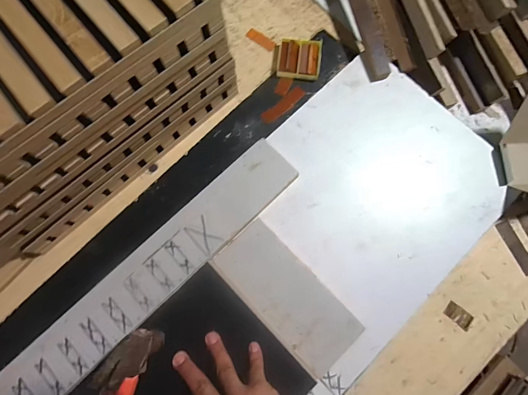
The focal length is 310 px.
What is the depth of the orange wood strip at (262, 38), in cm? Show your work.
Edges: (248, 31), (274, 48)
Real span ~ 5.1 cm
Apparent span = sqrt((274 - 248)**2 + (48 - 31)**2) = 31 px
Distance from the camera = focal length * real span / apparent span = 310 * 5.1 / 31 = 51.0 cm
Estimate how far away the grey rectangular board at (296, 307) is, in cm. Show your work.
Edges: (233, 239), (342, 354)
Real span ~ 19.3 cm
Apparent span = sqrt((342 - 233)**2 + (354 - 239)**2) = 158 px
Distance from the camera = focal length * real span / apparent span = 310 * 19.3 / 158 = 37.9 cm
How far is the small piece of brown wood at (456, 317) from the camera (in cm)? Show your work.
Edges: (446, 306), (470, 324)
Real span ~ 4.0 cm
Apparent span = sqrt((470 - 446)**2 + (324 - 306)**2) = 30 px
Distance from the camera = focal length * real span / apparent span = 310 * 4.0 / 30 = 41.3 cm
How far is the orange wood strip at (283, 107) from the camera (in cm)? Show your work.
Edges: (263, 122), (303, 90)
Real span ~ 7.9 cm
Apparent span = sqrt((303 - 263)**2 + (122 - 90)**2) = 51 px
Distance from the camera = focal length * real span / apparent span = 310 * 7.9 / 51 = 48.0 cm
